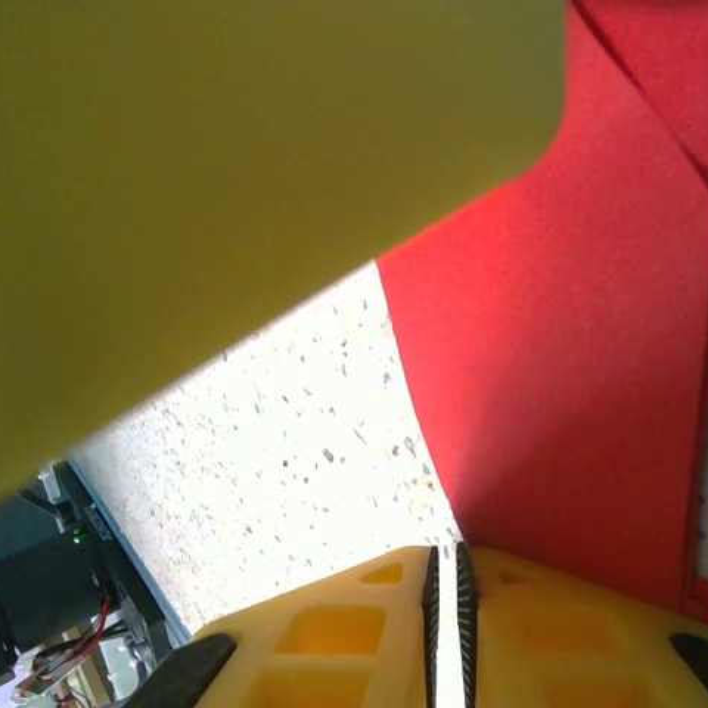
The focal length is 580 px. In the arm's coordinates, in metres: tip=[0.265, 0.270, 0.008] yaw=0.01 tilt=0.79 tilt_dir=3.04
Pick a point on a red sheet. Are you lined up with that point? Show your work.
Red sheet: pixel (559, 309)
Going straight down, the gripper lands at: (469, 560)
Error right in the image ≈ 0.016 m
Error up in the image ≈ 0.048 m
Image right, in the arm's axes = (cos(yaw), sin(yaw)) = (cos(0.01), sin(0.01)) = (1.000, 0.010)
Image up, in the arm's axes = (-sin(yaw), cos(yaw)) = (-0.010, 1.000)
Move = error right × image right + error up × image up = 0.016 × (1.000, 0.010) + 0.048 × (-0.010, 1.000) = (0.016, 0.048) m
Target = tip + move = (0.265, 0.270) + (0.016, 0.048) = (0.281, 0.318) m
Length of the move = √(0.016² + 0.048²) = 0.051 m
Lined up (within 0.02 m)? 0.051 ≥ 0.02, so no
